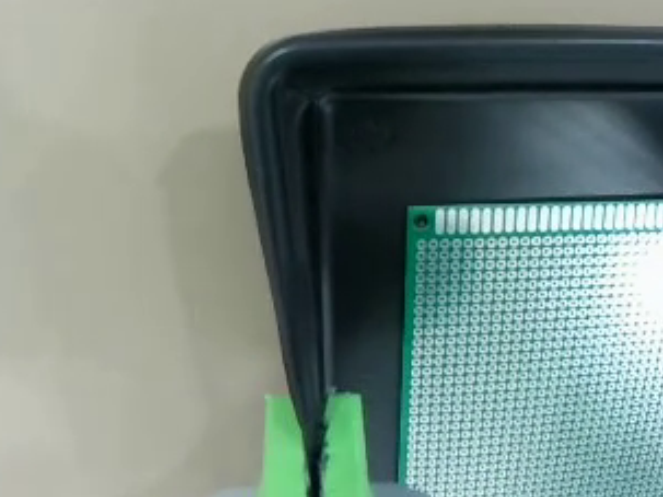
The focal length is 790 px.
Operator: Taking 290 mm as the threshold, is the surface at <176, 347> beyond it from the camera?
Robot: No.
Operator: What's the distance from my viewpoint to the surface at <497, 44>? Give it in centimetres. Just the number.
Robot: 11.4
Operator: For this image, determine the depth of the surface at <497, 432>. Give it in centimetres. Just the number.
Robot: 18.0
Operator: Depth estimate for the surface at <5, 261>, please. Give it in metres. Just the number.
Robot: 0.159
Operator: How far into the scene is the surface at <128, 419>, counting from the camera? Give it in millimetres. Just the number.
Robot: 175
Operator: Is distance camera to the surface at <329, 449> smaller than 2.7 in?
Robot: No.
